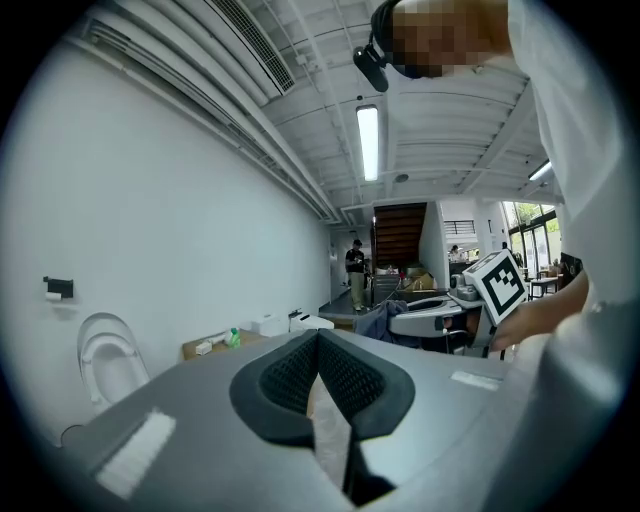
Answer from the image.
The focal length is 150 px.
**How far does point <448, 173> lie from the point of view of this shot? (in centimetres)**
202.5 centimetres

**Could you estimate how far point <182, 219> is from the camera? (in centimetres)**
87.5 centimetres

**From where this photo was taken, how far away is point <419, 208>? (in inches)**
120.0 inches

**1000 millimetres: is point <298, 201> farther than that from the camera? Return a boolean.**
True

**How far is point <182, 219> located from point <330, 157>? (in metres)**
1.972 metres

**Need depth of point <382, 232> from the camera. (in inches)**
149.1 inches

